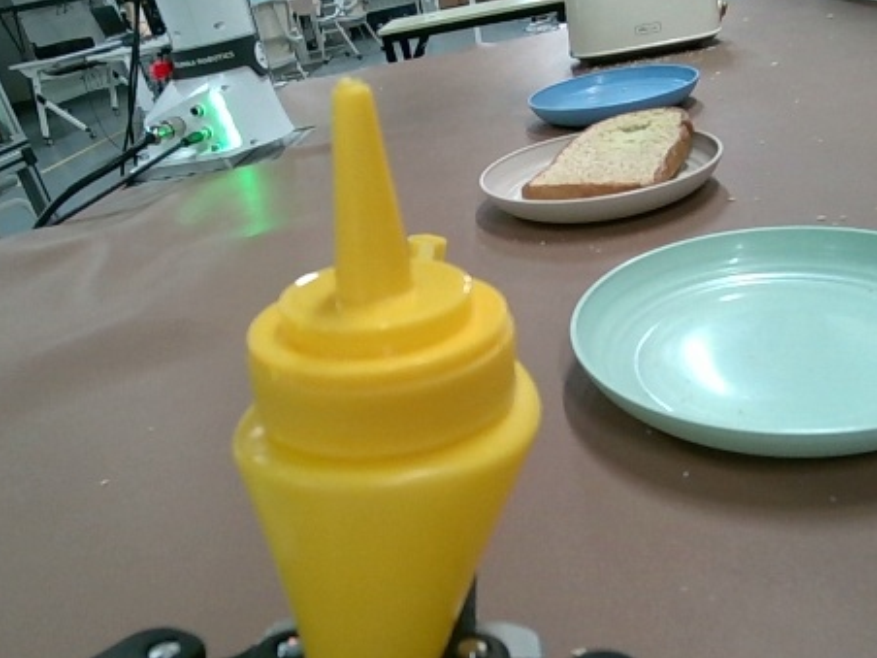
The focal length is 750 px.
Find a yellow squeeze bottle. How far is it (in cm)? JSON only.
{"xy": [383, 439], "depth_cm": 8.7}
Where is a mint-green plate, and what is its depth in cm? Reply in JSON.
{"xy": [779, 342], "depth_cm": 36.6}
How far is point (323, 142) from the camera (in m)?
1.009
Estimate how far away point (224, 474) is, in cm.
36.3
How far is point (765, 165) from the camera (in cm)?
61.9
